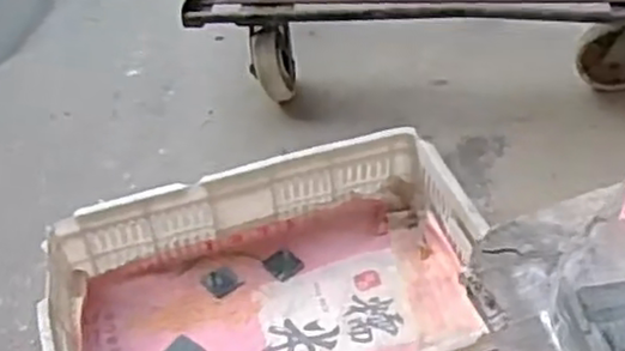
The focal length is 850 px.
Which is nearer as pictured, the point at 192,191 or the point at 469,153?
the point at 192,191

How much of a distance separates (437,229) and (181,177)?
43.8 centimetres

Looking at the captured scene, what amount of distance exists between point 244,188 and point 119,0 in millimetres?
649

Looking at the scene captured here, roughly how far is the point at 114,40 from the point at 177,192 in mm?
523

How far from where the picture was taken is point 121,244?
1247 mm

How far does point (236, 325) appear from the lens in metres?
1.229

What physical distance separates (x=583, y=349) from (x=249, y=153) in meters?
0.980

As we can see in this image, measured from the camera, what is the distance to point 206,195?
1.247 m

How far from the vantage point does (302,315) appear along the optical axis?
124.4 cm

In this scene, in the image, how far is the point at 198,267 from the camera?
132.9cm

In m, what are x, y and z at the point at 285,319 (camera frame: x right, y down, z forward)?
(-0.040, 0.212, 1.239)

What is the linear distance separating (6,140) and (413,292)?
0.730m

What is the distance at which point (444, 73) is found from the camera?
5.291ft

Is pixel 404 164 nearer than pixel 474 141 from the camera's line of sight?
Yes

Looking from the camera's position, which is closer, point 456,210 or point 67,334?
point 67,334

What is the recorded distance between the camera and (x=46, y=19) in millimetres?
1671

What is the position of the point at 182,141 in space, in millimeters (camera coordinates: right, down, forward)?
(-225, -58, 1465)

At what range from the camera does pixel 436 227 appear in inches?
51.49

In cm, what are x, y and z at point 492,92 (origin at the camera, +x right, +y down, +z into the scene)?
(33.5, -15.3, 157.9)

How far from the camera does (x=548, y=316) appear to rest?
62.3 cm

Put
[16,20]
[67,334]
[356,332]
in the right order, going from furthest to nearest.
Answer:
[16,20]
[356,332]
[67,334]

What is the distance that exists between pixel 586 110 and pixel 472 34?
268 millimetres

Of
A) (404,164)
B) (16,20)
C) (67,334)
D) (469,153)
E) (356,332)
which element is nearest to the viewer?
(67,334)
